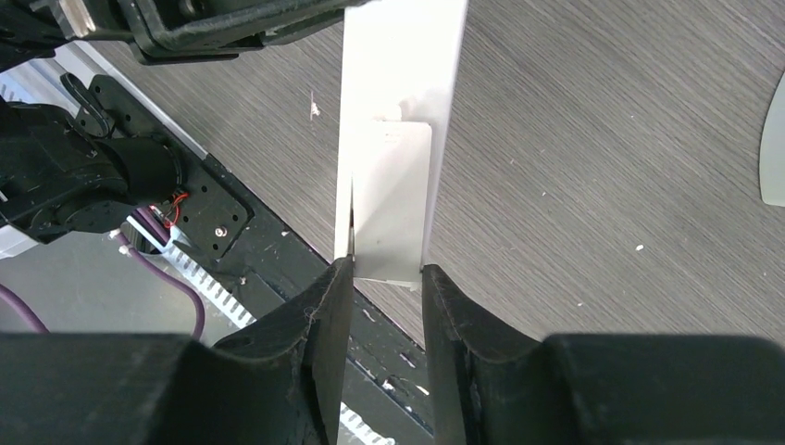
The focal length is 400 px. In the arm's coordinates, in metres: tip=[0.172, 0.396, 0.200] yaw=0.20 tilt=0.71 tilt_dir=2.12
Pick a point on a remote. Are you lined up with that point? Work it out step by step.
Remote: at (392, 204)
Spot straight below the gripper: (386, 269)
Error right in the image ≈ 0.004 m
Error up in the image ≈ 0.025 m
Image right, in the arm's axes = (cos(yaw), sin(yaw)) = (cos(0.20), sin(0.20)) = (0.980, 0.199)
Image up, in the arm's axes = (-sin(yaw), cos(yaw)) = (-0.199, 0.980)
Move = error right × image right + error up × image up = 0.004 × (0.980, 0.199) + 0.025 × (-0.199, 0.980) = (-0.001, 0.025) m
Target = tip + move = (0.172, 0.396) + (-0.001, 0.025) = (0.171, 0.421) m
Length of the move = √((-0.001)² + 0.025²) = 0.025 m
Lined up (within 0.02 m)? 0.025 ≥ 0.02, so no
